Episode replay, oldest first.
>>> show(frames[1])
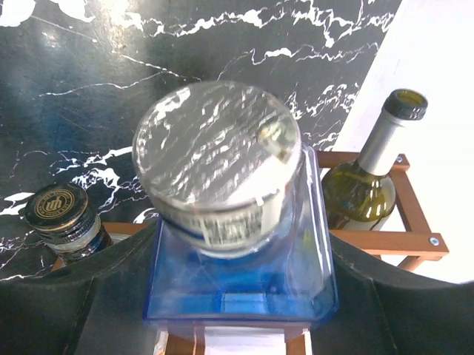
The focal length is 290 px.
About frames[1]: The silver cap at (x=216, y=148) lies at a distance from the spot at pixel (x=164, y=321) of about 0.055 m.
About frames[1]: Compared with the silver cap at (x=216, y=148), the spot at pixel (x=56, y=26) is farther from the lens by 0.096 m.
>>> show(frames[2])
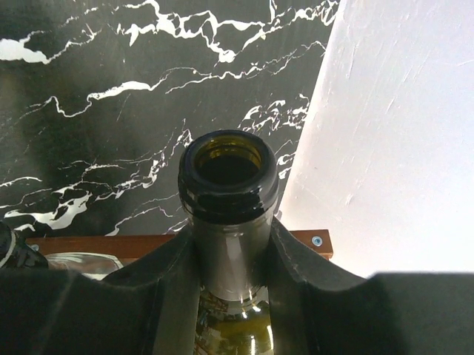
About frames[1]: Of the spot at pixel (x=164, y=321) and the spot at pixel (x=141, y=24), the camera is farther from the spot at pixel (x=141, y=24).
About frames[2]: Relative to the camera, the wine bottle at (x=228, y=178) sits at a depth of 0.100 m.
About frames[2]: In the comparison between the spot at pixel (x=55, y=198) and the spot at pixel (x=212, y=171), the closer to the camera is the spot at pixel (x=212, y=171).
